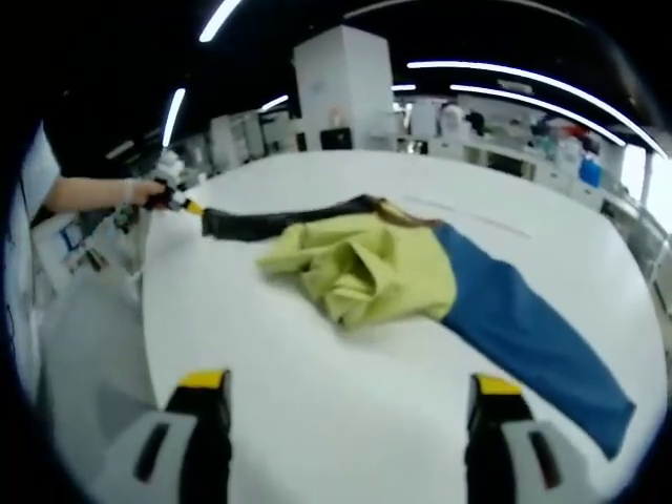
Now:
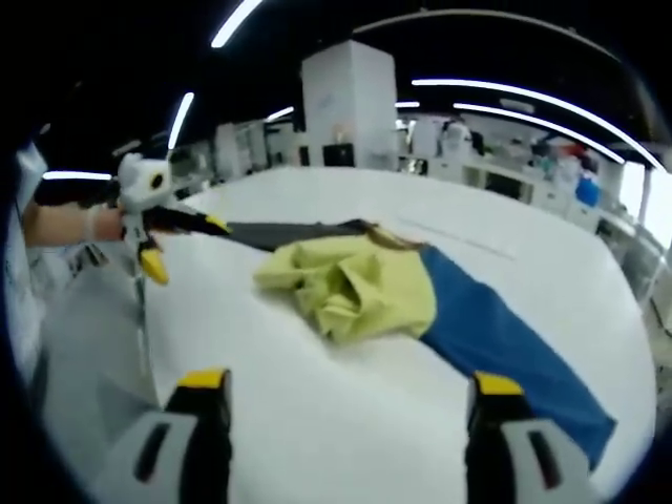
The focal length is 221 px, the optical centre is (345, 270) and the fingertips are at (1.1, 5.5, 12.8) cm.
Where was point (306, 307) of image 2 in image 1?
[314, 291]
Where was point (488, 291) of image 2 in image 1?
[508, 268]
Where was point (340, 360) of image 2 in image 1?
[353, 348]
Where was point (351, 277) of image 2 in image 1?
[363, 256]
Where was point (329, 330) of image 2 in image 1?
[340, 315]
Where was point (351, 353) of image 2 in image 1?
[365, 339]
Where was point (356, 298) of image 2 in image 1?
[370, 279]
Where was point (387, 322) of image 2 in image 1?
[405, 305]
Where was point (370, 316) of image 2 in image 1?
[385, 298]
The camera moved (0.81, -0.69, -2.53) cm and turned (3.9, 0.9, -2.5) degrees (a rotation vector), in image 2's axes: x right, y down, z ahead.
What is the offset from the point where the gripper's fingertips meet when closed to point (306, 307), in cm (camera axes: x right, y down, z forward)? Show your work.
Same point in image 1: (314, 291)
Lens distortion: small
Corrected for the turn = (314, 291) rotated by (-3.9, -0.9, 2.5) degrees = (309, 305)
Parallax in x = 309 − 306 = 3 px, too small to triangulate
Depth by eye ≈ 26.1 cm
Right of the camera ≈ -4.8 cm
Down from the camera ≈ 4.4 cm
Offset = (right, down, depth) − fingertips = (-4.8, 4.4, 26.1) − (1.1, 5.5, 12.8) = (-5.9, -1.1, 13.3) cm
Would closing now pinch that exact spot? no
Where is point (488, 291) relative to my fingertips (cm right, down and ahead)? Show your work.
Same point in image 1: (508, 268)
Lens distortion: too large to triangulate
Depth by eye ≈ 26.5 cm
Right of the camera ≈ 20.3 cm
Down from the camera ≈ 2.9 cm
Offset = (right, down, depth) − fingertips = (20.3, 2.9, 26.5) − (1.1, 5.5, 12.8) = (19.2, -2.6, 13.7) cm
Would closing now pinch that exact spot? no
